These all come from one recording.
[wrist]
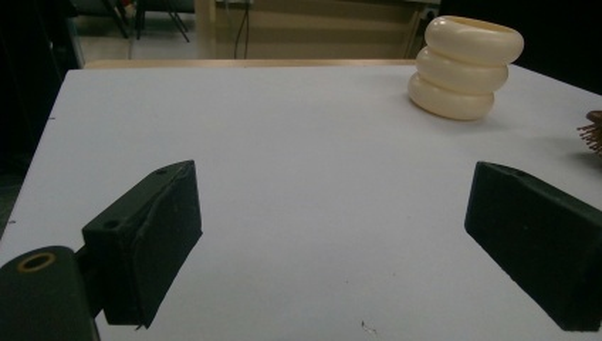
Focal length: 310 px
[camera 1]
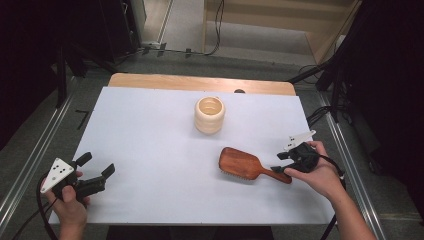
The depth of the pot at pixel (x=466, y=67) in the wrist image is 0.33 m.
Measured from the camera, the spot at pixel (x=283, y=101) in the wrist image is 0.35 m away.
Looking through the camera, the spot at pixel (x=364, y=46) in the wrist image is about 1.79 m away.
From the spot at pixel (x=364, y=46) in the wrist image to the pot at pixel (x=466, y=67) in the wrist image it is 1.59 m.
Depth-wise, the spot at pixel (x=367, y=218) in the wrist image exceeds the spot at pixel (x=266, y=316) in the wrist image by 0.07 m.
